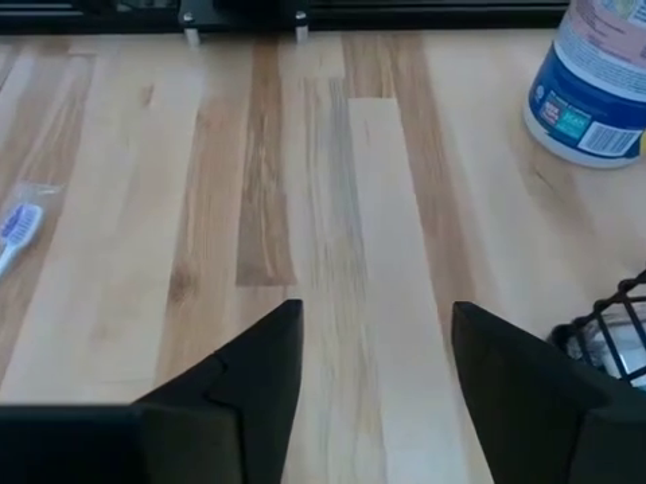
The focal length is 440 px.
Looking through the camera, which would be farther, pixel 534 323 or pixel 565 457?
pixel 534 323

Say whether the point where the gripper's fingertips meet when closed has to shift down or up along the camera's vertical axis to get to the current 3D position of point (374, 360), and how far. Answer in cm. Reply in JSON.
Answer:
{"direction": "down", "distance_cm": 5.4}

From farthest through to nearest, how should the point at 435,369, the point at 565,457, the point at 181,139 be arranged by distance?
the point at 181,139 → the point at 435,369 → the point at 565,457

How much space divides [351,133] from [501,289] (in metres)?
0.175

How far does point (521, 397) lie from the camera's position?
7.2cm

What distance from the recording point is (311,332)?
0.899ft

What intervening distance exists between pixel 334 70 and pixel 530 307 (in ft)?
0.902

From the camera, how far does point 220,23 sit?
422 mm

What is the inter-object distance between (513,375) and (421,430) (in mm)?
189

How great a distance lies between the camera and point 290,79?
0.406 meters

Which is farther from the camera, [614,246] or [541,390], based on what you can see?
[614,246]

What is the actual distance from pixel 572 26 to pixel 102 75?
15.53 inches

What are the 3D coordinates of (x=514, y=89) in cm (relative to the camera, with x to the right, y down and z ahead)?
(17.9, -14.3, 40.0)

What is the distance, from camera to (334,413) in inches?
9.76

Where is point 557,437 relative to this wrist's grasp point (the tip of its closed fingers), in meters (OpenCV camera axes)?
(0.020, 0.010, -0.047)

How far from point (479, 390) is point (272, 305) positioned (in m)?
0.207

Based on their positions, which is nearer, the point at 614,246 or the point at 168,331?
the point at 168,331

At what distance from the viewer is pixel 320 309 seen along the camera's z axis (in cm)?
28.2

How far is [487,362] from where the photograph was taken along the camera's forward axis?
83mm

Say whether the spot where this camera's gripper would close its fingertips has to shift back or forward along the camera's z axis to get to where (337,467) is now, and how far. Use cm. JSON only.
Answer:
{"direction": "forward", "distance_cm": 12.4}

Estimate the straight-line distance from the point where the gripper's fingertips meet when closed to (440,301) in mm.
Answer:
188

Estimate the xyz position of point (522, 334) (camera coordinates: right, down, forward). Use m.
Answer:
(0.040, 0.018, 0.085)

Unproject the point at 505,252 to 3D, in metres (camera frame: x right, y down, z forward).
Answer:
(0.130, 0.007, 0.305)

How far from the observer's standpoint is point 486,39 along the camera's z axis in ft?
1.454

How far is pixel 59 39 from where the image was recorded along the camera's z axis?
0.438 m

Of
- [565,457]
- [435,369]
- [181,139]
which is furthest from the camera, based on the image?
[181,139]

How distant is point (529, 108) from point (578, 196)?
0.087 meters
